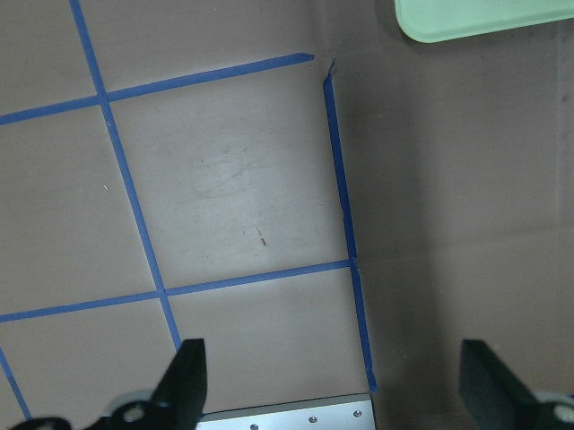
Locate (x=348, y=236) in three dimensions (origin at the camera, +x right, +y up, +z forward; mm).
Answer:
(64, -25, 496)

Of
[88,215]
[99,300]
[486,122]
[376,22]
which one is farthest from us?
[99,300]

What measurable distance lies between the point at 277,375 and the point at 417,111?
37.9cm

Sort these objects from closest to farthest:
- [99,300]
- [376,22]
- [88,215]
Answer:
[376,22] → [88,215] → [99,300]

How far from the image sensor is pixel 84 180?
0.478 m

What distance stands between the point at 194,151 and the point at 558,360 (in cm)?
53.4

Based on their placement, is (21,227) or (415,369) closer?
(21,227)

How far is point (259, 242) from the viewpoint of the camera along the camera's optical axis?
500 mm

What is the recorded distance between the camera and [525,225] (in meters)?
0.489

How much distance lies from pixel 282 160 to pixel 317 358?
26.7 centimetres

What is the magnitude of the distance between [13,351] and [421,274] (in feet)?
1.778

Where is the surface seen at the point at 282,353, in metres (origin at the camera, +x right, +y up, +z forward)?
(-0.016, -0.182, 0.550)

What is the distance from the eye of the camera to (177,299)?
527 mm

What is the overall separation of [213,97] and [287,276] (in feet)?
0.741

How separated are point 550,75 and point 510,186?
122 mm

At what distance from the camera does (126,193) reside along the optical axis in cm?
48.2

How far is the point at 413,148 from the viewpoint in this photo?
46.1cm

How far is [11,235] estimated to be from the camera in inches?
19.73

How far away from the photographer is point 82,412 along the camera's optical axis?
0.587 m

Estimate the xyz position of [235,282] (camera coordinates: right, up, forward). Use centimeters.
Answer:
(-7.3, -8.4, 51.8)

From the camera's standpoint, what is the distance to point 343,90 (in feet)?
1.452

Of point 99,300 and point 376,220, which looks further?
point 99,300

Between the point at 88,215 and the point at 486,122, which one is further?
the point at 88,215
